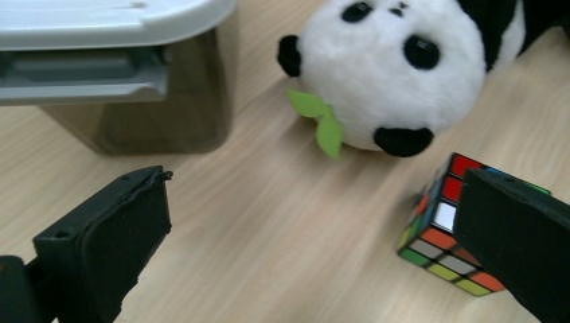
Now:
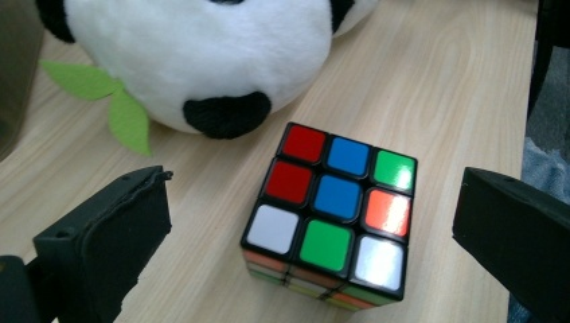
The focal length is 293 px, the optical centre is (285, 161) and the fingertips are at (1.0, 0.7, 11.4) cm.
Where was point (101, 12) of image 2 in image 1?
[340, 66]
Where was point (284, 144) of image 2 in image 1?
[452, 166]
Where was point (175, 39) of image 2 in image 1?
[387, 89]
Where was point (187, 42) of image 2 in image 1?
[394, 92]
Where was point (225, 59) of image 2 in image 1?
[413, 105]
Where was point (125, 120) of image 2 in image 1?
[327, 133]
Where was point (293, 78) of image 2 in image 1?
[449, 122]
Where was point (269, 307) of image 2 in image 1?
[411, 281]
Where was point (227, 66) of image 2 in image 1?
[414, 109]
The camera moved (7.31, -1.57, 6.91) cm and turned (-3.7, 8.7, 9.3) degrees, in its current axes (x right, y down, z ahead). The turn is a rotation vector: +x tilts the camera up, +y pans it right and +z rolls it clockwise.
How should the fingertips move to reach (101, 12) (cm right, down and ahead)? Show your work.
Match in image 1: (340, 66)
Lens distortion: small
Corrected for the turn = (340, 66) rotated by (3.7, -8.7, -9.3) degrees = (278, 42)
Disparity in x = 278 - 101 = 177 px
Pixels from centre = 278 - 285 = -7 px
Depth = (focal length · move right - pixels from centre · move ahead) / disparity = (293 · 7.31 - (-7) · 6.91) / 177 = (2141.83 - (-48.37)) / 177 = 2190.2 / 177 = 12.4 cm
Right of the camera = (x - centre x) · depth / focal length = (101 - 285) · 12.4 / 293 = -7.8 cm
Down from the camera = (y - centre y) · depth / focal length = (12 - 161) · 12.4 / 293 = -6.3 cm
Offset = (right, down, depth) - fingertips = (-7.8, -6.3, 12.4) - (1.0, 0.7, 11.4) = (-8.8, -7.0, 1.0) cm
Between the fingers? no
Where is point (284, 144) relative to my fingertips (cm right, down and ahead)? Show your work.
Match in image 1: (452, 166)
Lens distortion: small
Corrected for the turn = (452, 166) rotated by (3.7, -8.7, -9.3) degrees = (395, 126)
Disparity in x = 395 - 284 = 111 px
Pixels from centre = 395 - 285 = 110 px
Depth = (focal length · move right - pixels from centre · move ahead) / disparity = (293 · 7.31 - 110 · 6.91) / 111 = (2141.83 - 760.1) / 111 = 1381.73 / 111 = 12.4 cm
Right of the camera = (x - centre x) · depth / focal length = (284 - 285) · 12.4 / 293 = 0.0 cm
Down from the camera = (y - centre y) · depth / focal length = (144 - 161) · 12.4 / 293 = -0.7 cm
Offset = (right, down, depth) - fingertips = (0.0, -0.7, 12.4) - (1.0, 0.7, 11.4) = (-1.0, -1.4, 1.0) cm
Between the fingers? maybe
